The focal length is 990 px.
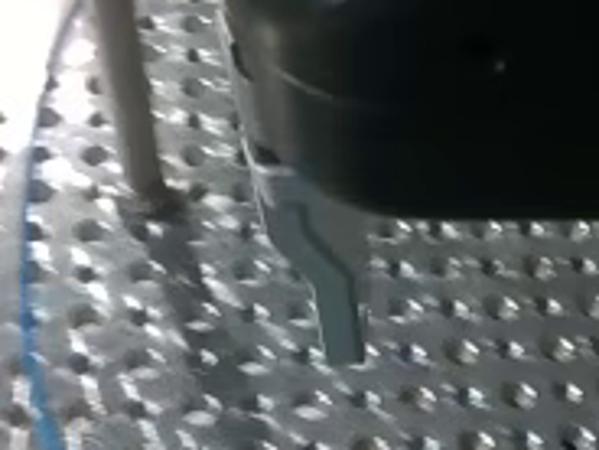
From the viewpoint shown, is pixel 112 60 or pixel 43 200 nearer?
pixel 112 60

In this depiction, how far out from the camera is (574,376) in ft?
0.879

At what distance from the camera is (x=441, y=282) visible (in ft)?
0.939

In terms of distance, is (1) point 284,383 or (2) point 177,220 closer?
(1) point 284,383

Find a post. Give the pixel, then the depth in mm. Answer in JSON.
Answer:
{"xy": [118, 53], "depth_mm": 252}

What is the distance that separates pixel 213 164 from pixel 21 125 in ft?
0.188

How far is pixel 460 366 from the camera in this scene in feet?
0.884

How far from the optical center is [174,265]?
0.288 m

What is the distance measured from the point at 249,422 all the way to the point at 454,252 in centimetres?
8.0

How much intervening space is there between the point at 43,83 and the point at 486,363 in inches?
6.41

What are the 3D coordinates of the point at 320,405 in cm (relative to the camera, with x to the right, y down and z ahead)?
(0.5, 4.8, 26.2)

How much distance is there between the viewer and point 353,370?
26.8 cm

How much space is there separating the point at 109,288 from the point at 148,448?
0.162 feet

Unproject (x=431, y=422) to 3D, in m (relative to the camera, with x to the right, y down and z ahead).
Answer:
(0.035, 0.052, 0.259)

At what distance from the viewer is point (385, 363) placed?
10.62 inches

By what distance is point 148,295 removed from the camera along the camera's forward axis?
0.926 feet

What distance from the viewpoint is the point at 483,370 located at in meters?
0.269

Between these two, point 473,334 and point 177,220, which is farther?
point 177,220
